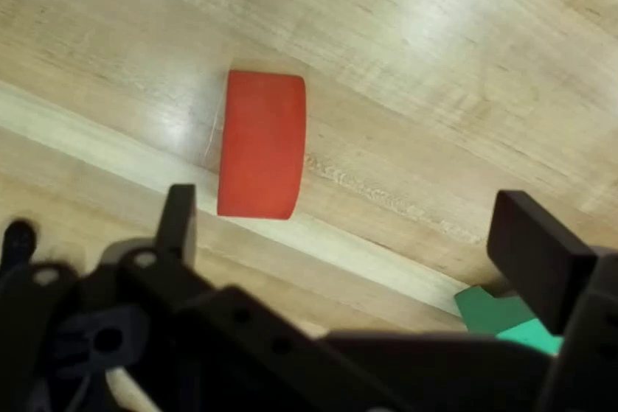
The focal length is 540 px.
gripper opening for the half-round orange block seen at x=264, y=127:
3.5 cm
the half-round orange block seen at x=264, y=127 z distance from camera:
23.2 cm
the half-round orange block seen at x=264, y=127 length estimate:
6.7 cm
